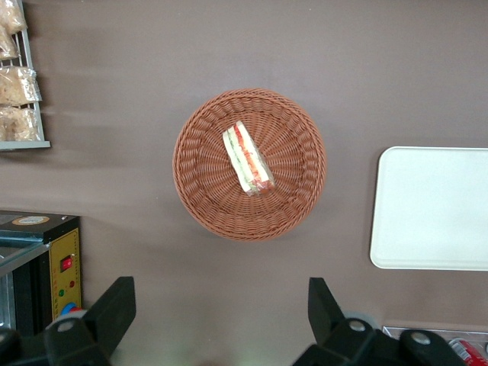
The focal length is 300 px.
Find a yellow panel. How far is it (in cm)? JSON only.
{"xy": [66, 280], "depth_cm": 60.1}
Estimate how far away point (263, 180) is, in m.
0.498
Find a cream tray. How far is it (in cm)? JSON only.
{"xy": [431, 210], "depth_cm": 62.6}
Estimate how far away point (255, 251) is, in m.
0.652
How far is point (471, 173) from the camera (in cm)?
61.0
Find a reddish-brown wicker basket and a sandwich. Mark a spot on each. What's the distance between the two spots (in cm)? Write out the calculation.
Reddish-brown wicker basket: pixel (198, 191), depth ≈ 61.2 cm
Sandwich: pixel (248, 158), depth ≈ 51.8 cm
Offset across the image ≈ 11.7 cm
Depth offset = 61.2 - 51.8 = 9.4 cm
Total distance = √(offset across the image² + depth offset²) = √(11.7² + 9.4²) = 15.0 cm
